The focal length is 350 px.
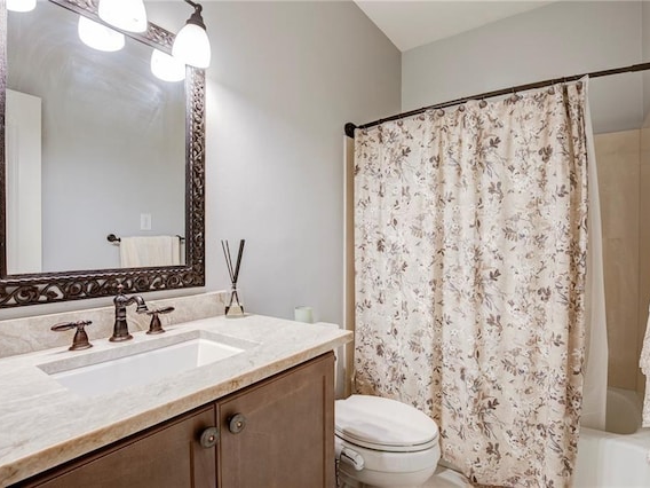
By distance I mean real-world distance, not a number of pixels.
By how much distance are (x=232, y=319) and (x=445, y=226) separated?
1151 millimetres

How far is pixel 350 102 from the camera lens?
7.31 feet

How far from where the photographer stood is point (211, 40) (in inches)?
55.2

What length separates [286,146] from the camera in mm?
1762

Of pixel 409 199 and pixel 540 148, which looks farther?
pixel 409 199

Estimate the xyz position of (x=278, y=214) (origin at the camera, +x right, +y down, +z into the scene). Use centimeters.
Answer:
(-23, -14, 171)

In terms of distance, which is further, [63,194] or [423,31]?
[423,31]

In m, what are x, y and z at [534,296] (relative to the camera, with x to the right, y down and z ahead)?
(0.95, 0.24, 1.55)

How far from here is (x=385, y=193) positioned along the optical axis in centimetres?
202

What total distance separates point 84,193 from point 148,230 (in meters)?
0.22

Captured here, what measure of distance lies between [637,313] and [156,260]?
2602mm

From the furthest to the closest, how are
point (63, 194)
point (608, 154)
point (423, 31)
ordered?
point (423, 31) → point (608, 154) → point (63, 194)

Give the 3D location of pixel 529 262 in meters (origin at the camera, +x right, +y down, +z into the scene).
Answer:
(0.93, 0.09, 1.56)

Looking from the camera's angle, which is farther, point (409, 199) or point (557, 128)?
point (409, 199)

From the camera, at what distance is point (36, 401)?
638 mm

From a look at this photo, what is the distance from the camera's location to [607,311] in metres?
2.10

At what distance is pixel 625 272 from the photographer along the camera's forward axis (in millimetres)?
2041

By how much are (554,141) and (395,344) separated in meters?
1.29

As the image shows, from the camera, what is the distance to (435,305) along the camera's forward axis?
1.84m

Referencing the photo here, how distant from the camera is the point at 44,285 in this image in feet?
3.20

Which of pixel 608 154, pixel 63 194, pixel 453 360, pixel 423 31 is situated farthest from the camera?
pixel 423 31

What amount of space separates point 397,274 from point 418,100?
5.25ft

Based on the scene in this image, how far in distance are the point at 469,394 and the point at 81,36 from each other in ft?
6.98
